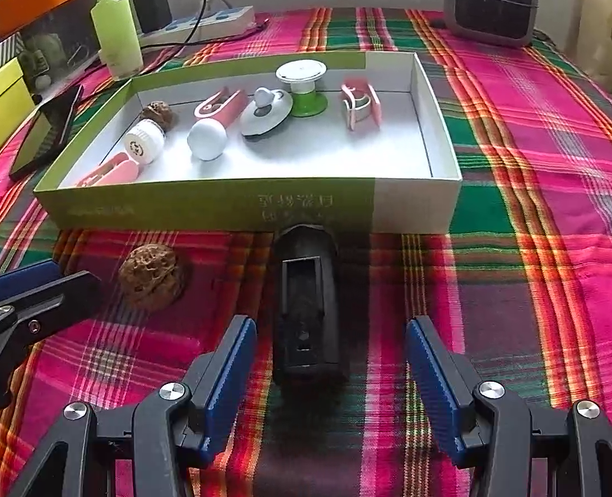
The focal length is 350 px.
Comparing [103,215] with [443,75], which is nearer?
[103,215]

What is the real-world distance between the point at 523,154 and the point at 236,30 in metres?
0.385

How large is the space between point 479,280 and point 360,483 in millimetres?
99

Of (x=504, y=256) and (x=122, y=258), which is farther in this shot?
(x=122, y=258)

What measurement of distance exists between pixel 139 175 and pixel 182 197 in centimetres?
8.4

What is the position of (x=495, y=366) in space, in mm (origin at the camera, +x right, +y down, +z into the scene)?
(74, 48, 116)

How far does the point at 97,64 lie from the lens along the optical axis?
0.445m

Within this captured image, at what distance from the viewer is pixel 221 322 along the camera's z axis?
0.471 feet

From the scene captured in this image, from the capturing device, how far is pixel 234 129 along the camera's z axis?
231mm

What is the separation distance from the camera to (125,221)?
6.90 inches

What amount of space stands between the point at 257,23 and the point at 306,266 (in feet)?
1.448

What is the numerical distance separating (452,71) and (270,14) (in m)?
0.340

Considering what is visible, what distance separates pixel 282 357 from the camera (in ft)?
0.363

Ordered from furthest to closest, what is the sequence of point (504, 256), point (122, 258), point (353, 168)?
1. point (353, 168)
2. point (122, 258)
3. point (504, 256)

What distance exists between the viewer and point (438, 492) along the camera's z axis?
91 mm

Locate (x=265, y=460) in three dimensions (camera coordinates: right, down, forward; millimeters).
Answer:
(-15, 76, 107)

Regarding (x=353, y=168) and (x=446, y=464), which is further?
(x=353, y=168)

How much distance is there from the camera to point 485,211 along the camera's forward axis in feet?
0.537

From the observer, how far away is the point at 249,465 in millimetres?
105

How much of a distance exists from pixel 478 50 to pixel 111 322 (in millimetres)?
424

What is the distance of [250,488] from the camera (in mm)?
100

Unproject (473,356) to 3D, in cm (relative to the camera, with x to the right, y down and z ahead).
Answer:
(6.6, 4.3, 12.0)

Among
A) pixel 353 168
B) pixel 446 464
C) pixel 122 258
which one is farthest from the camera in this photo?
pixel 353 168
